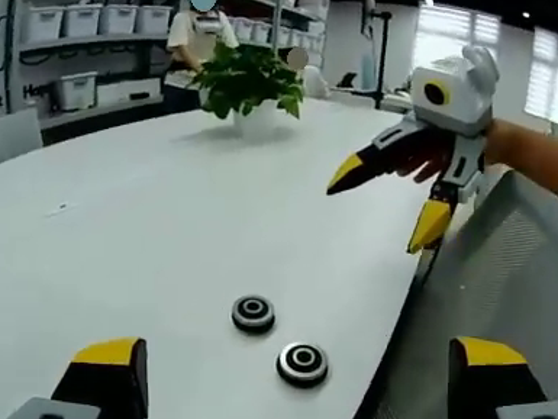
How far from the camera would you say the green plant at (x=248, y=79) is? Reply in plain English.
=> 86.6 cm.
How far does the camera sit from pixel (x=71, y=142)? Reply in plain English.
=> Roughly 90.7 cm from the viewpoint.
Can you tell how far pixel (x=406, y=353) is from the camera? Reply in plain English.
=> It's about 27.3 cm away.
Length of the straight line joining the green plant at (x=248, y=79) and pixel (x=293, y=406)? Reply in plain English.
=> Straight line: 86.1 cm.
From where the camera is, is pixel (x=454, y=280) the more distant one compared to pixel (x=364, y=377)? Answer yes or no.
=> yes
Is pixel (x=293, y=406) or is pixel (x=487, y=244) the farther one from the camera? Reply in plain English.
=> Pixel (x=487, y=244).
